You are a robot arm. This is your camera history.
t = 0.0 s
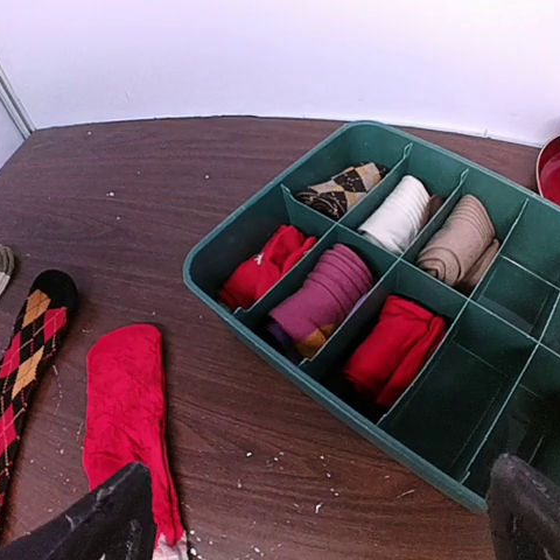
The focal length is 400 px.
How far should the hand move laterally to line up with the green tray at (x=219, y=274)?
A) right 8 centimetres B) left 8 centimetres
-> B
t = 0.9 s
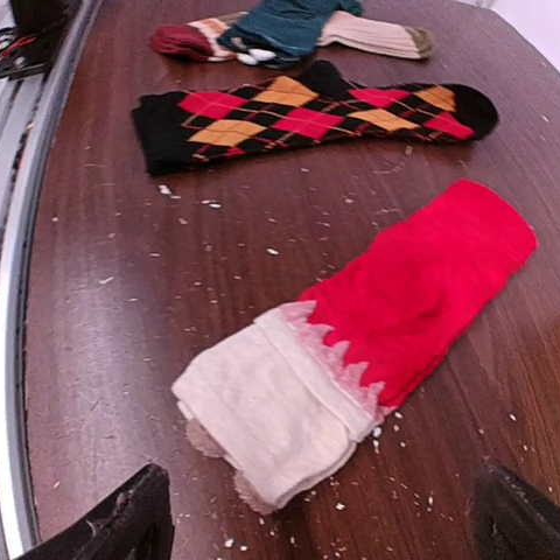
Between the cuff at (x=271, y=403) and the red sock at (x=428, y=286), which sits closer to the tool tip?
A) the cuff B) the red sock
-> A
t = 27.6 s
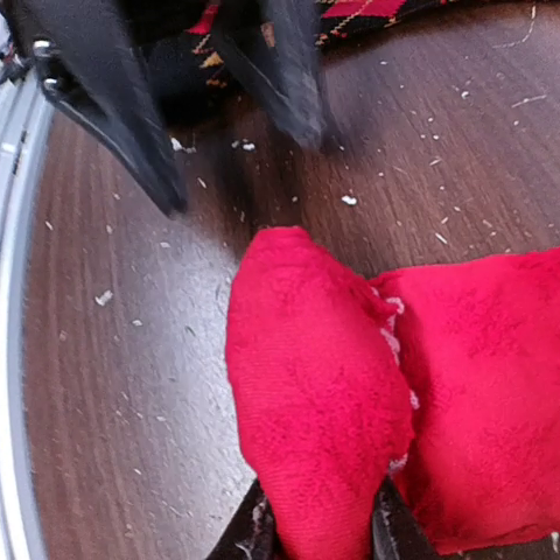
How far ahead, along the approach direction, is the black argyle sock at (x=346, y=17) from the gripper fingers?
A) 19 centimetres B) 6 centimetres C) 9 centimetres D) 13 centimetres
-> D
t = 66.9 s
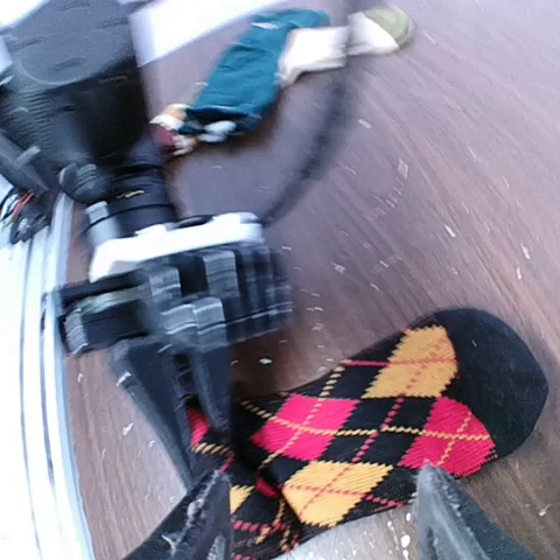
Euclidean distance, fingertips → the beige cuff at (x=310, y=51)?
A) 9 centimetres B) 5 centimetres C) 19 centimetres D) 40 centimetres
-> D
